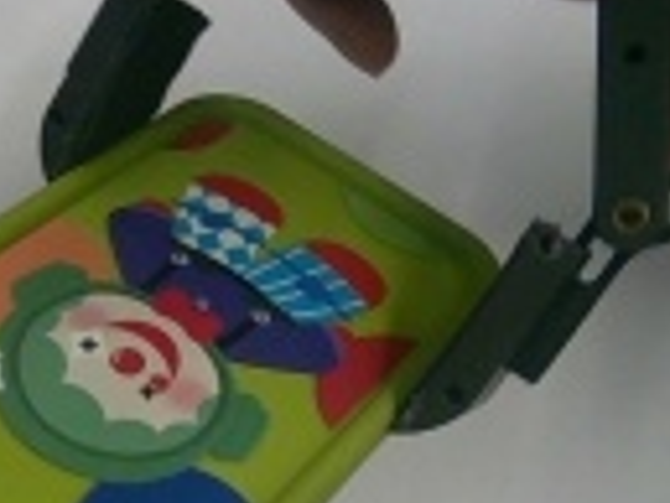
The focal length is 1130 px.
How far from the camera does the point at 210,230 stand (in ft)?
0.68

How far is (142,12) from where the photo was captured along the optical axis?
0.675 feet

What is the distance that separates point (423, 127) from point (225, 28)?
6.9cm

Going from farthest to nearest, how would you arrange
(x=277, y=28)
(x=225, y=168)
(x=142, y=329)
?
(x=277, y=28), (x=225, y=168), (x=142, y=329)

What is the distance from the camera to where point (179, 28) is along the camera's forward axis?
0.21 meters

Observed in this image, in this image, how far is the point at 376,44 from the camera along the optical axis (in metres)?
0.24

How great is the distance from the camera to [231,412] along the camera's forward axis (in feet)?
0.59

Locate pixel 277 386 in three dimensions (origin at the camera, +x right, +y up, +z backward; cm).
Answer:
(-0.9, -2.2, -18.5)

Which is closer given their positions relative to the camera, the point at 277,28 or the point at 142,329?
the point at 142,329

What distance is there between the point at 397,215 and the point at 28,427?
85 mm

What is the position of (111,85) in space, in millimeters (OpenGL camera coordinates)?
(-41, 31, -208)

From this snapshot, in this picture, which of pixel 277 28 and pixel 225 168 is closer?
pixel 225 168

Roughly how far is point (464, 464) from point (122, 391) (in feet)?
0.40

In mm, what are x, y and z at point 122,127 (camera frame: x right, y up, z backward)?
(-41, 24, -216)

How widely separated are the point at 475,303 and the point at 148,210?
60 mm

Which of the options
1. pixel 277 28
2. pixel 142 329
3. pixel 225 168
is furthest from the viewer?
pixel 277 28

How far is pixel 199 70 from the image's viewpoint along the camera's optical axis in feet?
1.15

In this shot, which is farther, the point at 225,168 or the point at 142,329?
the point at 225,168

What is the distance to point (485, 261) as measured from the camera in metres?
0.21

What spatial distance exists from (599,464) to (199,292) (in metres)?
0.13

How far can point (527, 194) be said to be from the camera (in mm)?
352

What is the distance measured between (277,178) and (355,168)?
0.050 feet

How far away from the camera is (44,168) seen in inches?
8.27
